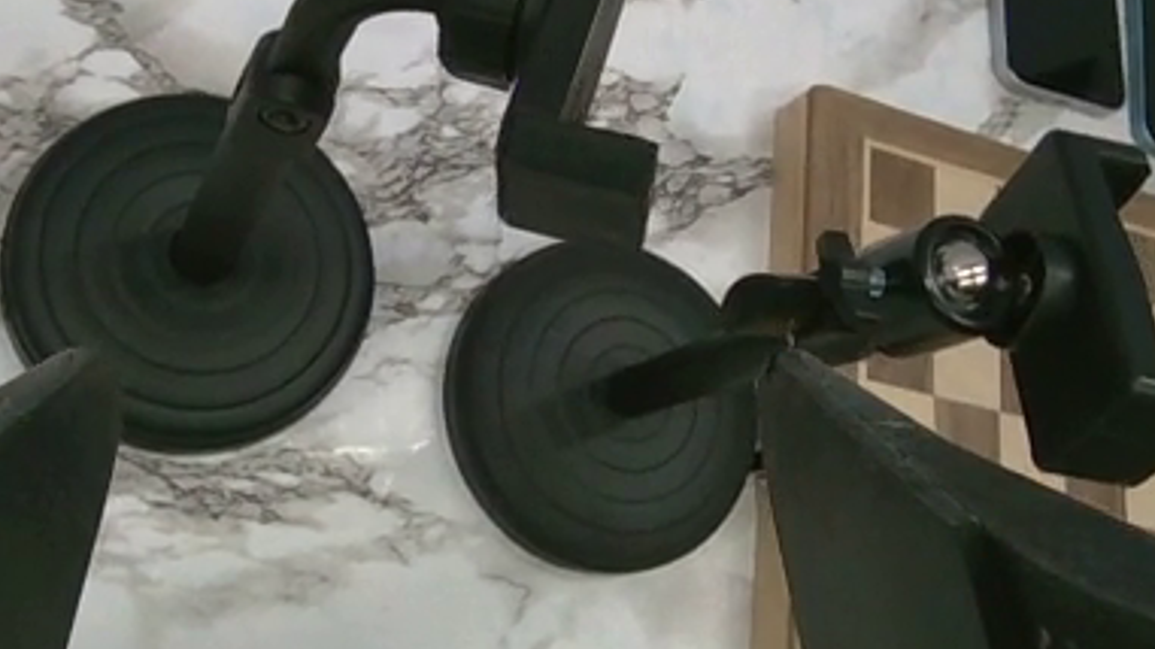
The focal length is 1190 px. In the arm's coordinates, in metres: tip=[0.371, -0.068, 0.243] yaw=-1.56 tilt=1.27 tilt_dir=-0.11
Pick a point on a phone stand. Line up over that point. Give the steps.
Phone stand: pixel (186, 241)
Spot straight below the gripper: (193, 560)
Error right in the picture ~ -0.014 m
Error up in the picture ~ 0.084 m
Picture right, in the arm's axes = (cos(yaw), sin(yaw)) = (cos(-1.56), sin(-1.56)) = (0.011, -1.000)
Picture up, in the arm's axes = (-sin(yaw), cos(yaw)) = (1.000, 0.011)
Move = error right * picture right + error up * picture up = -0.014 * (0.011, -1.000) + 0.084 * (1.000, 0.011) = (0.084, 0.015) m
Goal = tip + move = (0.371, -0.068) + (0.084, 0.015) = (0.455, -0.053) m
Distance to move = sqrt(0.084**2 + 0.015**2) = 0.085 m
Lined up before moving (within 0.02 m)? 0.085 >= 0.02, so no
